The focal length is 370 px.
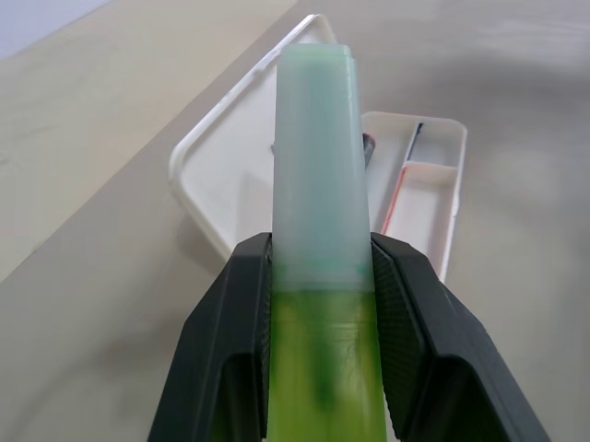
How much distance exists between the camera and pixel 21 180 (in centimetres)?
37.0

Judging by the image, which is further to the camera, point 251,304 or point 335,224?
point 335,224

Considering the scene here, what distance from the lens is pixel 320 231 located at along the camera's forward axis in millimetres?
86

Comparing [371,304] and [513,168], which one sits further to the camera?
[513,168]

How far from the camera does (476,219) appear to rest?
9.40 inches

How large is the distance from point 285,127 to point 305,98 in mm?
11

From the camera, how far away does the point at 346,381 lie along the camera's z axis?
0.243 ft

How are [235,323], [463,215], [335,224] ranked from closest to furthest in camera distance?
[235,323] < [335,224] < [463,215]

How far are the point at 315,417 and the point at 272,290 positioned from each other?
0.090ft

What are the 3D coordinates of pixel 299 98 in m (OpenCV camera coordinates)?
(0.001, -0.035, 0.102)

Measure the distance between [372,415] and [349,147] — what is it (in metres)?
0.064

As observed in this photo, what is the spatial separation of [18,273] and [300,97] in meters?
0.289

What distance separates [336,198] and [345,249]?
0.044 feet

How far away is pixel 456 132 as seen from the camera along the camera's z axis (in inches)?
12.00

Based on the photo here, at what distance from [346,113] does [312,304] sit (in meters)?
0.054

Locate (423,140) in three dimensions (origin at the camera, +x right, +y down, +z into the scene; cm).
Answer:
(10.9, -7.1, 30.4)

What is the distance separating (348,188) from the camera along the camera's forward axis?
0.091 m

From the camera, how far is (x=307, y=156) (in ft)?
0.311

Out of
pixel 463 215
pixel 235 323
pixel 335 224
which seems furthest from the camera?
pixel 463 215

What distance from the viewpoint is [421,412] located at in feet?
0.205

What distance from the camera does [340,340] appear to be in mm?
76

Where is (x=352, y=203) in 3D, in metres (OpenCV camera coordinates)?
(0.014, -0.005, 0.090)
